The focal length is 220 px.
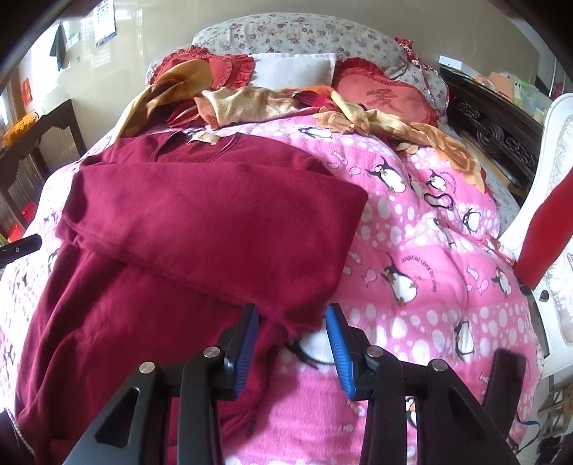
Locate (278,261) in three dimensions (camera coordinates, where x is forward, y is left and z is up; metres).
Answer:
(0.174, 0.008, -0.005)

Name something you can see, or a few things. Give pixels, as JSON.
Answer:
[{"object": "carved headboard", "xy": [494, 132]}]

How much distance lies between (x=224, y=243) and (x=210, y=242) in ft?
0.044

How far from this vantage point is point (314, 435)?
0.120m

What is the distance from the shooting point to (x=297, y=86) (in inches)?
21.35

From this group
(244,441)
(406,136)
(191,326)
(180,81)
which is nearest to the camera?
(244,441)

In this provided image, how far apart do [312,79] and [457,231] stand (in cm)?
61.9

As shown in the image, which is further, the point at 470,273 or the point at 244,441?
the point at 470,273

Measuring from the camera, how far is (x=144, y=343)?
0.146 m

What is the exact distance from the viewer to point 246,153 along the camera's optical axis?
0.738ft

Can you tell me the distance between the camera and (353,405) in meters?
0.140

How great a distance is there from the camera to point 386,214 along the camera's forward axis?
0.756 feet

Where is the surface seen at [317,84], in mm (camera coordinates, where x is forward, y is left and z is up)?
(562, -95, 556)

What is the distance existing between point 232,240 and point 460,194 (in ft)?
1.363

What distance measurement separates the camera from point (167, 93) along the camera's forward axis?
25.6 cm

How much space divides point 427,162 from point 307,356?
43.2cm

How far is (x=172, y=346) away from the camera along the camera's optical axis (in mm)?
146

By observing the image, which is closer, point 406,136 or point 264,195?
point 264,195
